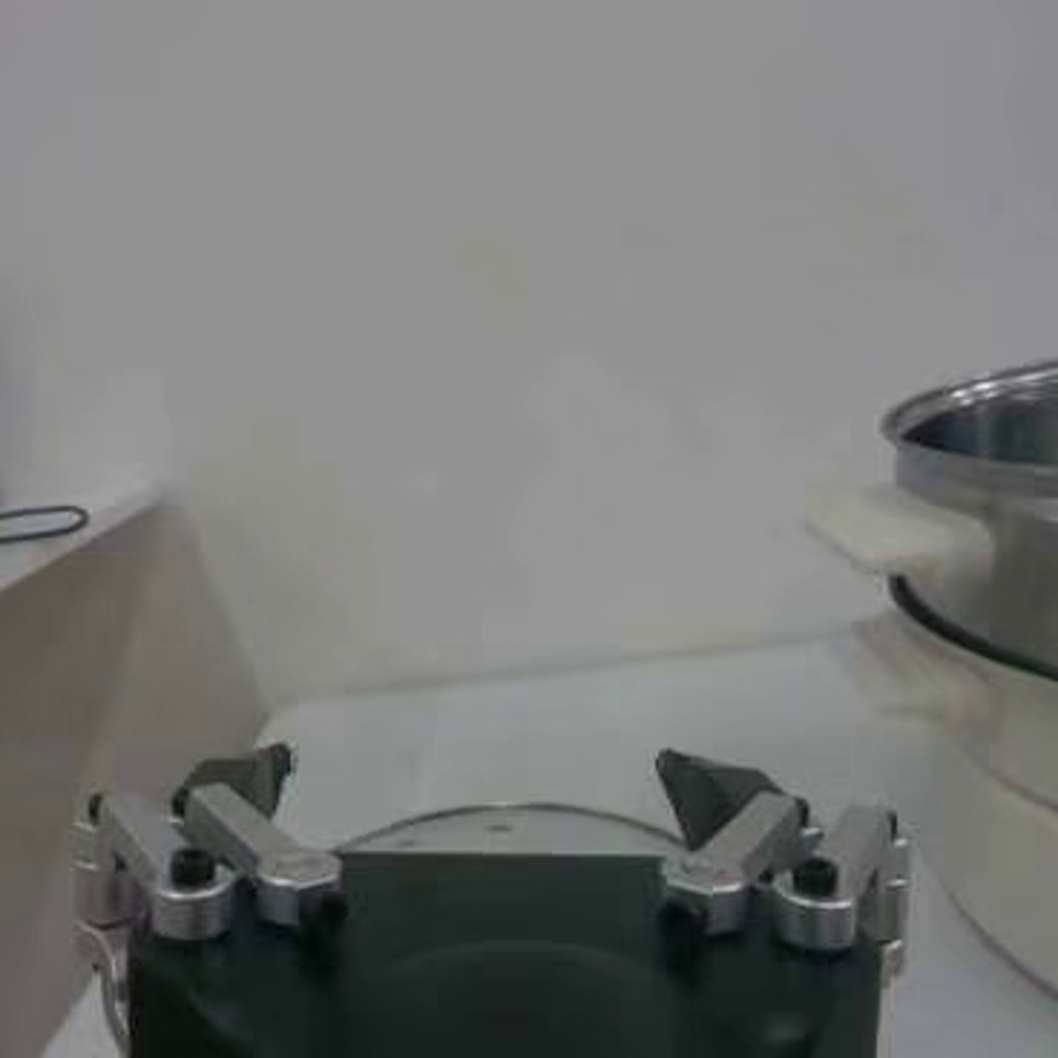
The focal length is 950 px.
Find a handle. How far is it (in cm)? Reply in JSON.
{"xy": [901, 539], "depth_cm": 34.5}
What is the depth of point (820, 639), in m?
0.717
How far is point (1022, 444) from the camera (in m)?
0.482
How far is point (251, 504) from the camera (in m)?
0.773
